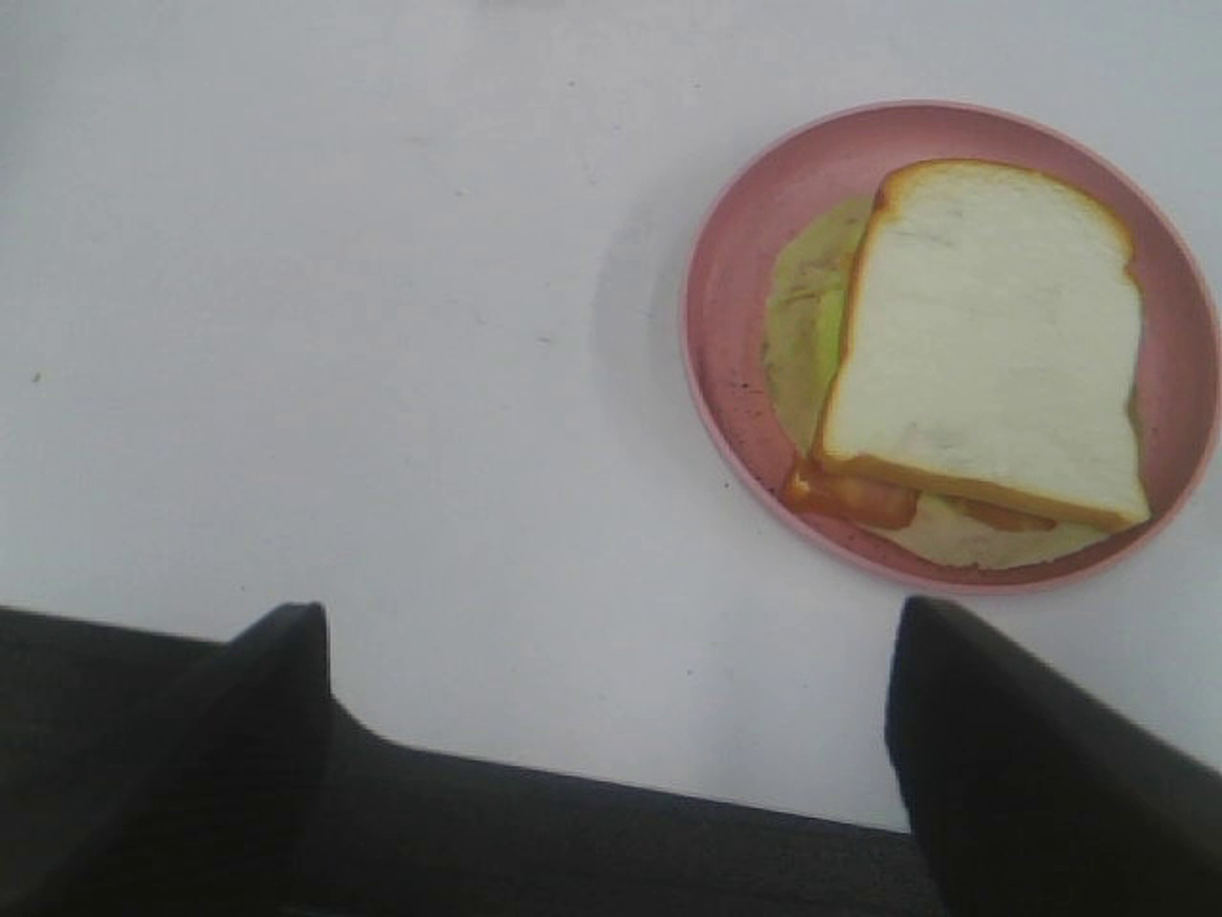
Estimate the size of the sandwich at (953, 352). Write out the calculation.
Actual span ~ 15.4 cm
Endpoints: (946, 160), (961, 563)
Span in the image = sqrt((961 - 946)**2 + (563 - 160)**2) = 403 px
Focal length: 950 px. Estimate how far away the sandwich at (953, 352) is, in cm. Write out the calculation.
Depth = focal length * actual span / span in the image = 950 * 15.4 / 403 = 36.3 cm
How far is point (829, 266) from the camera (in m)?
0.386
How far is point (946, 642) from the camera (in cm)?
10.5
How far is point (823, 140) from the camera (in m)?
0.407
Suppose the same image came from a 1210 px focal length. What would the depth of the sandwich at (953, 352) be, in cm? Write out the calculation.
Depth = focal length * actual span / span in the image = 1210 * 15.4 / 403 = 46.2 cm
